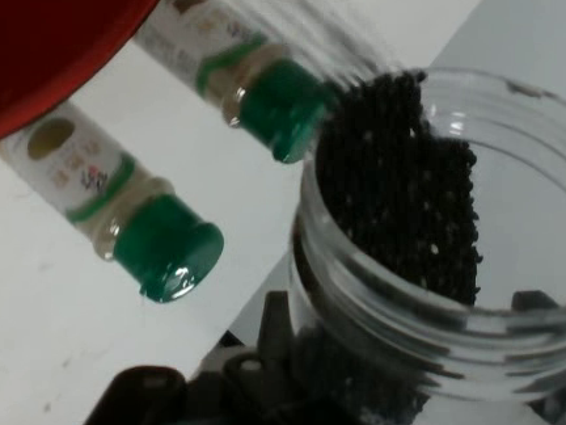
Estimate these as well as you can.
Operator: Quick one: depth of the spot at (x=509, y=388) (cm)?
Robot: 14.1 cm from the camera.
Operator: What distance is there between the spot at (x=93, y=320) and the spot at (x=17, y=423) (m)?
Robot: 0.088 m
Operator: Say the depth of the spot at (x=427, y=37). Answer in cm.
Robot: The camera is 72.2 cm from the spot at (x=427, y=37).
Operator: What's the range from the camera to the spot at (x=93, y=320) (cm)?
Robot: Close to 52.7 cm.
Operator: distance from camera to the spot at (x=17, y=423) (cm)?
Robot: I'd estimate 53.4 cm.
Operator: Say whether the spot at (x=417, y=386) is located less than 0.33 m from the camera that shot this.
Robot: yes
